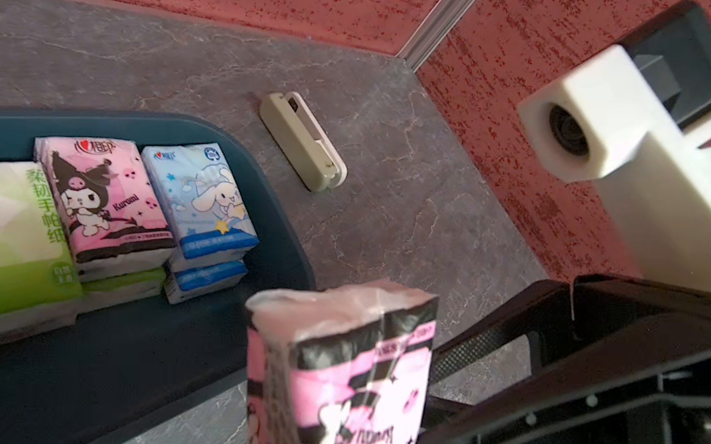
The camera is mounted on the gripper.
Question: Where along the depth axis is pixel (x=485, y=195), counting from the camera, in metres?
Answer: 0.660 metres

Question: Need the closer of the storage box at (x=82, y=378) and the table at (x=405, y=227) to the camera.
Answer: the storage box

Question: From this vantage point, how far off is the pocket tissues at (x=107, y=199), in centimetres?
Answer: 22.3 centimetres

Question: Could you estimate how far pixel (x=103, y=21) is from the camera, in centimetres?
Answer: 36.8 centimetres

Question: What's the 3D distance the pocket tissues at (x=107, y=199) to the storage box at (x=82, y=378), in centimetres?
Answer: 9.2 centimetres

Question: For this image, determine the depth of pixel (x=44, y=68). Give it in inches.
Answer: 12.1 inches

